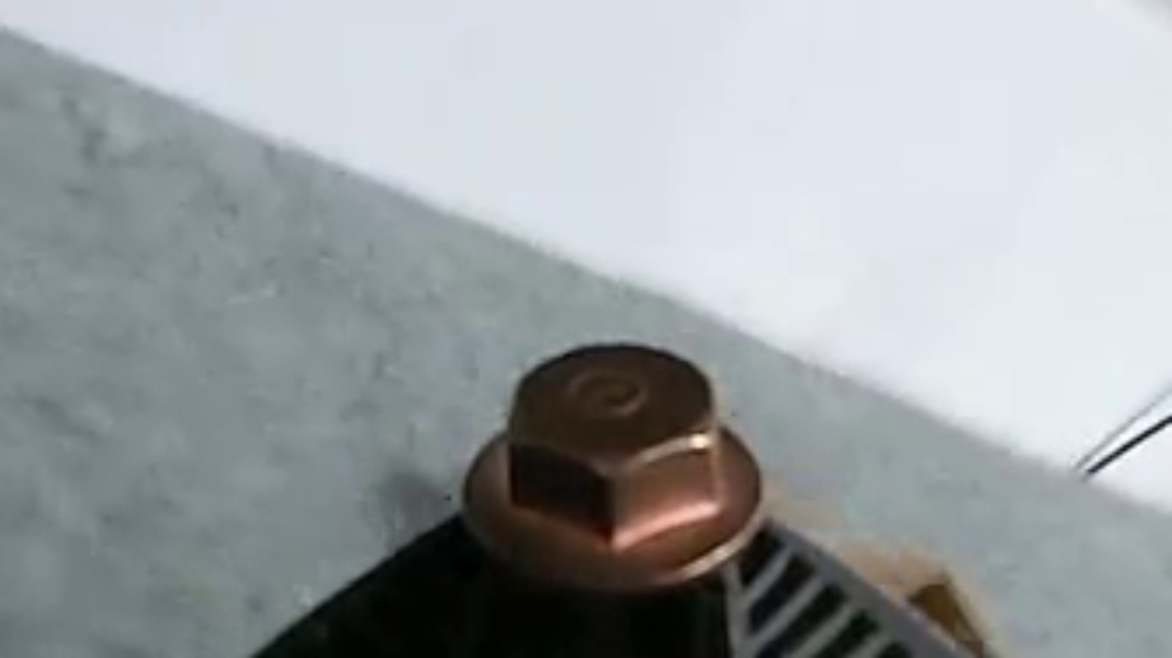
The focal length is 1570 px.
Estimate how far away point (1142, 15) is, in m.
0.603
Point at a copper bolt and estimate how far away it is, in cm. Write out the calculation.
Position in the image: (613, 481)
Opposite edges: (474, 469), (757, 469)
Apparent size = 757 - 474 = 283 px
Physical size: about 2.2 cm
Depth = focal length * physical size / apparent size = 1570 * 2.2 / 283 = 12.2 cm
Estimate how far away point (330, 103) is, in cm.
52.3
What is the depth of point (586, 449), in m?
0.114
